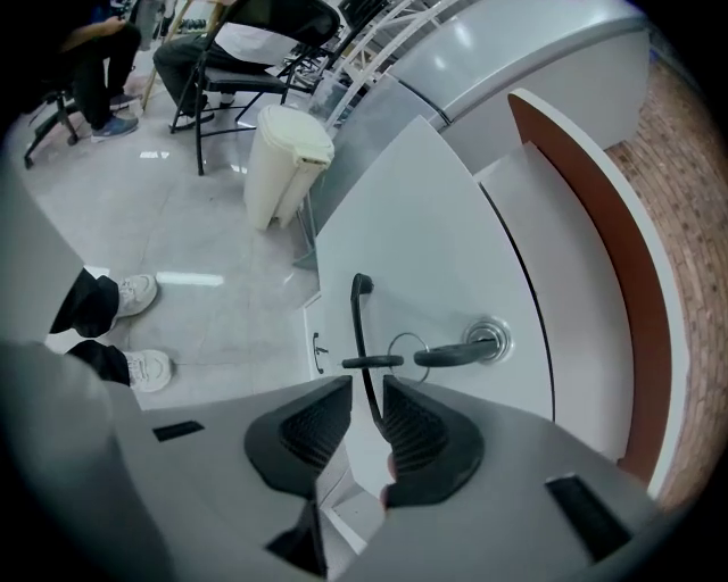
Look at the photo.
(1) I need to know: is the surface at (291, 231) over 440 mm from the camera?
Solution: Yes
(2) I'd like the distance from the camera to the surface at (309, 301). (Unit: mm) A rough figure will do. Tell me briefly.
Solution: Looks like 544 mm.
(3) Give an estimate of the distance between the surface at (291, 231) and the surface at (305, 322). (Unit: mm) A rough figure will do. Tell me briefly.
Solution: roughly 430 mm
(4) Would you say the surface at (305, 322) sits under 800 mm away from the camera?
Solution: Yes
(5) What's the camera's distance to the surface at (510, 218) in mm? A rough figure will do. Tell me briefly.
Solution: Close to 132 mm.
